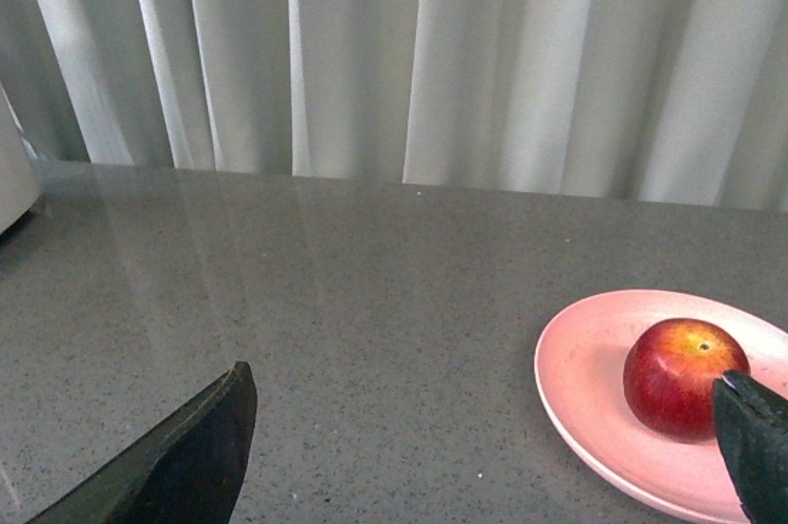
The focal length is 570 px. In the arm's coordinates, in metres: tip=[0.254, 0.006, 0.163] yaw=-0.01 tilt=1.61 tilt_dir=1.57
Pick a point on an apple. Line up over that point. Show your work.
Apple: pixel (676, 359)
Where the gripper would land: below the picture
Offset right in the picture: about 0.155 m
Offset up in the picture: about 0.214 m
Picture right, in the arm's axes = (cos(yaw), sin(yaw)) = (cos(-0.01), sin(-0.01)) = (1.000, -0.010)
Picture up, in the arm's axes = (-sin(yaw), cos(yaw)) = (0.010, 1.000)
Move = offset right * picture right + offset up * picture up = 0.155 * (1.000, -0.010) + 0.214 * (0.010, 1.000) = (0.157, 0.212) m
Target = tip + move = (0.254, 0.006) + (0.157, 0.212) = (0.411, 0.218) m
Length of the move = sqrt(0.157^2 + 0.212^2) = 0.264 m
Lined up to begin with (within 0.02 m)? 0.264 >= 0.02, so no
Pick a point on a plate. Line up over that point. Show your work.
Plate: pixel (666, 472)
Where the gripper would land: below the picture
Offset right in the picture: about 0.151 m
Offset up in the picture: about 0.182 m
Picture right, in the arm's axes = (cos(yaw), sin(yaw)) = (cos(-0.01), sin(-0.01)) = (1.000, -0.010)
Picture up, in the arm's axes = (-sin(yaw), cos(yaw)) = (0.010, 1.000)
Move = offset right * picture right + offset up * picture up = 0.151 * (1.000, -0.010) + 0.182 * (0.010, 1.000) = (0.153, 0.180) m
Target = tip + move = (0.254, 0.006) + (0.153, 0.180) = (0.407, 0.186) m
Length of the move = sqrt(0.153^2 + 0.180^2) = 0.236 m
Lined up to begin with (within 0.02 m)? 0.236 >= 0.02, so no
